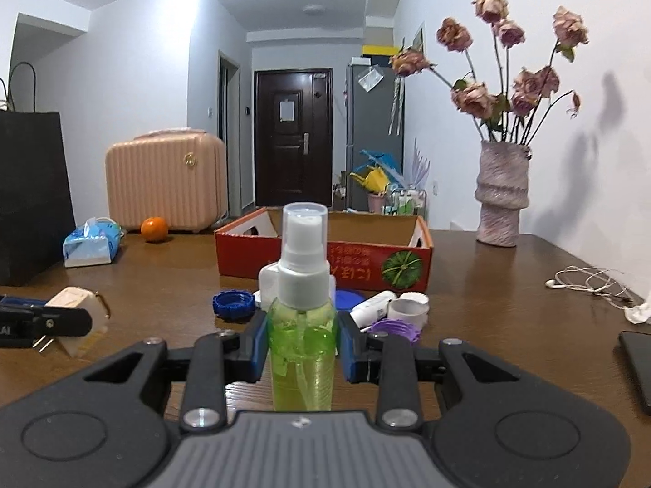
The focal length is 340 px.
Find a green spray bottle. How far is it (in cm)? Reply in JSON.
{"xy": [302, 316], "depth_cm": 12.7}
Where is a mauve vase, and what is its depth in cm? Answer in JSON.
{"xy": [501, 191], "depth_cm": 65.9}
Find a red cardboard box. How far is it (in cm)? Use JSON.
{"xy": [373, 252], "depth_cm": 46.9}
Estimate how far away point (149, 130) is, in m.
2.863
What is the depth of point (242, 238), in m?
0.509
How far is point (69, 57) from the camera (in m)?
2.718
